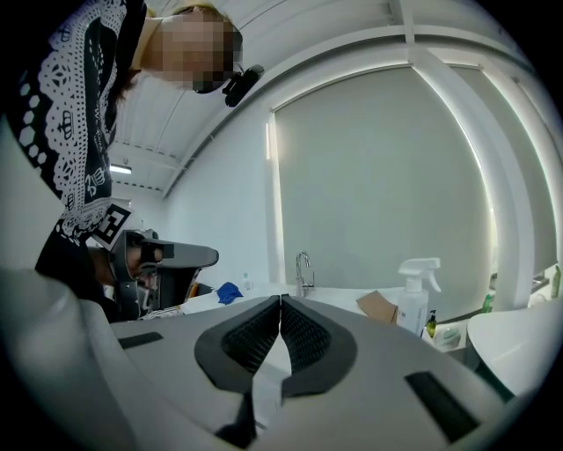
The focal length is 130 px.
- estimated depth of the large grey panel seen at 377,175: 27.4 inches
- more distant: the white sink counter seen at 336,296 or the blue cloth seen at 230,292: the blue cloth
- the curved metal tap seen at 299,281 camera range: 26.7 inches
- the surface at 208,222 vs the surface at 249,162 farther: the surface at 208,222
